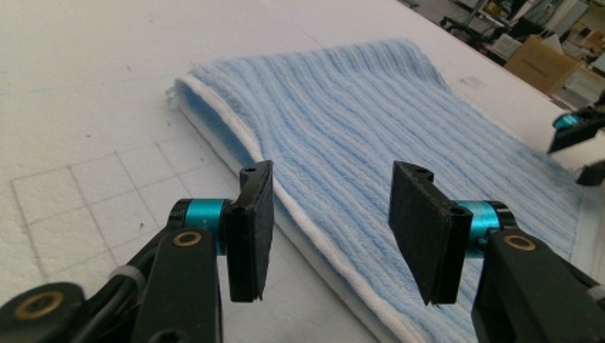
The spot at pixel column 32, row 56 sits 7 in from the camera.
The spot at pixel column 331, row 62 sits 11 in from the camera.
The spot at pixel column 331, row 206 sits 7 in from the camera.
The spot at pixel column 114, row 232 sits 5 in from the camera.
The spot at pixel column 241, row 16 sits 12 in from the camera.
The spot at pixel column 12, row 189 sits 5 in from the camera.
